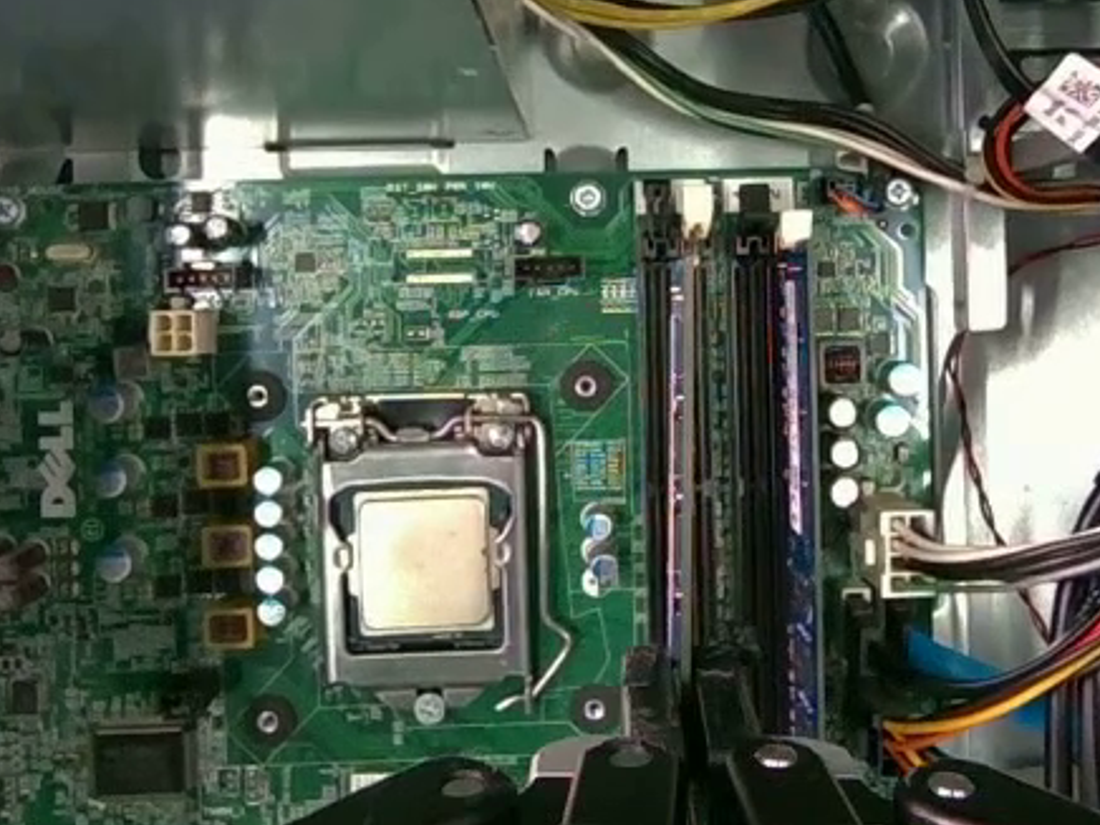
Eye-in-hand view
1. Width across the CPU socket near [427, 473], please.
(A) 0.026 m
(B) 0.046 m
B
